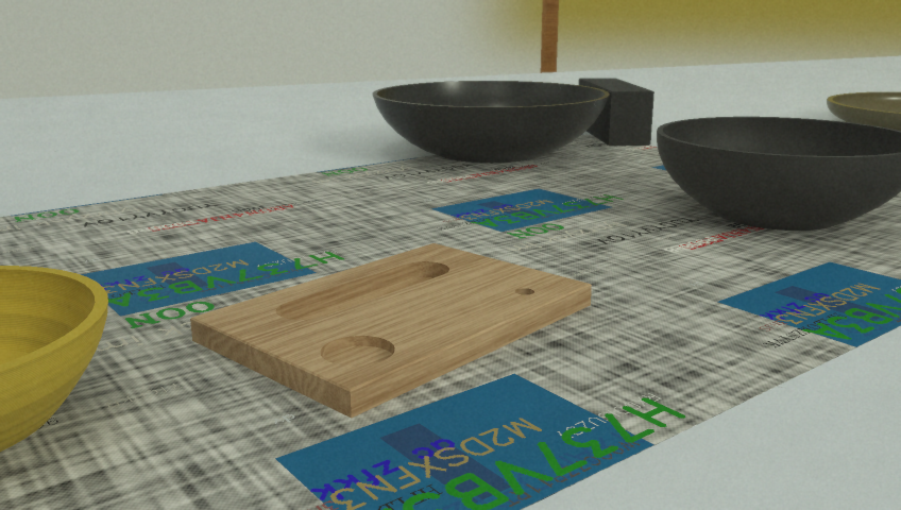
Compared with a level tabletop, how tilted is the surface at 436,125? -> around 59 degrees
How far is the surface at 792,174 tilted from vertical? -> around 13 degrees
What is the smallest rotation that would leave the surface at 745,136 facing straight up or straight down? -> around 73 degrees
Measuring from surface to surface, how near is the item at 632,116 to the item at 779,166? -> around 5.5 inches
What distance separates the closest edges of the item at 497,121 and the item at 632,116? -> around 0.5 inches
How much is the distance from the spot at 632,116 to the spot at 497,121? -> around 5.7 inches
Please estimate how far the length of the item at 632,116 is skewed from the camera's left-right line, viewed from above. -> around 85 degrees
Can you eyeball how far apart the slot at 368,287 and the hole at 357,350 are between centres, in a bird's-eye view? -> around 2.1 inches
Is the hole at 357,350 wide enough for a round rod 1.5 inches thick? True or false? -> false
